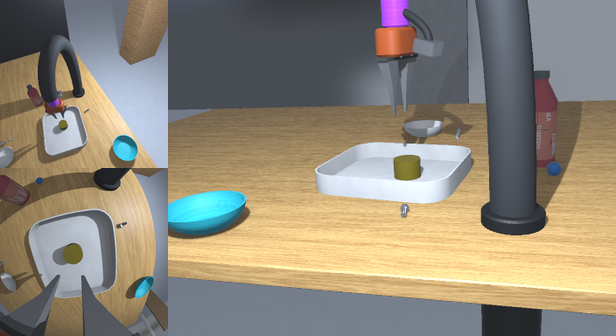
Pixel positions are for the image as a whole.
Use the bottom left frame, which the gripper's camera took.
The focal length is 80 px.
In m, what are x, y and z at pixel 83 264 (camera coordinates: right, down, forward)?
(-0.002, 0.040, 0.245)

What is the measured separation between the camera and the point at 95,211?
186 mm

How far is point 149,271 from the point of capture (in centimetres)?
28.8

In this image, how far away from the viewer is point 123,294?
30.5 cm

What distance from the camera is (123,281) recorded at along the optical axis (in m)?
0.283

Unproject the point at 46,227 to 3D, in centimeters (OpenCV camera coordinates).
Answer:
(-11.1, -7.2, 20.6)

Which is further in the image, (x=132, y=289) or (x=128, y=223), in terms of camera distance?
(x=132, y=289)

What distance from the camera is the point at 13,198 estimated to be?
11.4 centimetres

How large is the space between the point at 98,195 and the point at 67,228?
0.470ft

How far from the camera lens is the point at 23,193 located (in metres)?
0.137

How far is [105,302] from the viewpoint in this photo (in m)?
0.308

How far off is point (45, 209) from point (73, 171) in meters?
0.168

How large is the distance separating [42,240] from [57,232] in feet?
0.179

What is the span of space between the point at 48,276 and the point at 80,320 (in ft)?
1.143

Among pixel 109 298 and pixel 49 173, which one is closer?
pixel 49 173

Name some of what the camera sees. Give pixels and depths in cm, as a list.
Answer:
- bowl (8, 281): 24.3 cm
- ball (39, 180): 14.4 cm
- bolt (122, 224): 21.6 cm
- tray (92, 245): 23.1 cm
- cylinder (72, 253): 19.7 cm

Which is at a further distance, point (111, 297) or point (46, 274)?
point (111, 297)

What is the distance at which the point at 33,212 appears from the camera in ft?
0.630
